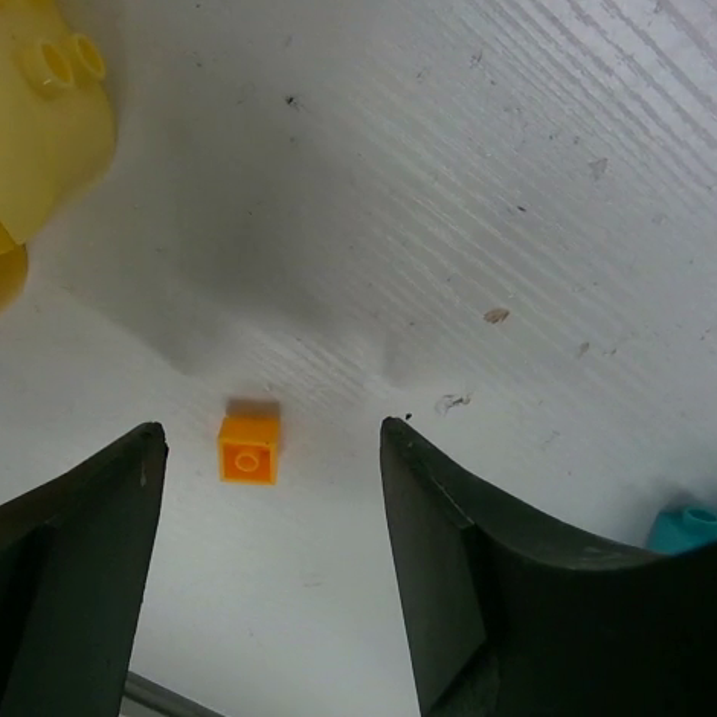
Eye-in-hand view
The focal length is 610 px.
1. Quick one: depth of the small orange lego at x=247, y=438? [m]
Maybe 0.164 m.
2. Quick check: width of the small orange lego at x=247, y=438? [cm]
roughly 1.6 cm
